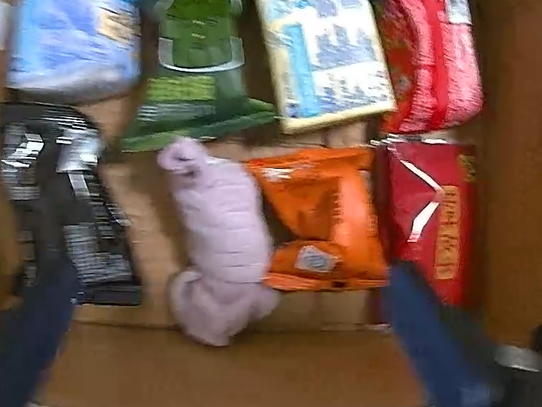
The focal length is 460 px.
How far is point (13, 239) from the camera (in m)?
0.254
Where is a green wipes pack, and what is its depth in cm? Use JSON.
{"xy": [196, 56], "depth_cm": 22.4}
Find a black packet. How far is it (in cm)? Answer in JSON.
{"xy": [70, 213], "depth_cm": 23.0}
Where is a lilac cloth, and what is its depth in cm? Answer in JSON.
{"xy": [222, 242], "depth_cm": 22.3}
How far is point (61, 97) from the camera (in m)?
0.242
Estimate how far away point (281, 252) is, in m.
0.235
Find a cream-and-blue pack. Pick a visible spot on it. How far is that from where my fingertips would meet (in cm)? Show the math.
Where the fingertips would meet: pixel (227, 255), depth ≈ 13.1 cm
Cream-and-blue pack: pixel (326, 42), depth ≈ 23.2 cm
Forward = object depth - fingertip depth = 23.2 - 13.1 = 10.1 cm
Right of the fingertips ≈ 5.2 cm
Down from the fingertips ≈ -8.4 cm
Distance = sqrt(forward^2 + right^2 + down^2) = sqrt(10.1^2 + 5.2^2 + (-8.4)^2) = 14.1 cm
